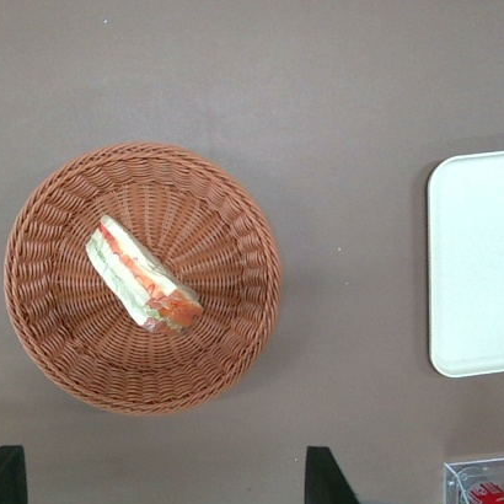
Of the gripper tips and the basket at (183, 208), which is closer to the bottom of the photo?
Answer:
The gripper tips are closer to the bottom edge than the basket at (183, 208).
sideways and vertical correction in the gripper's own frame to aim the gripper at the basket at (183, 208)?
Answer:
The gripper should go 9 mm to the left and 93 mm up.
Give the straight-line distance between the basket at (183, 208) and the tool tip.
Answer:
The gap is 399 mm.
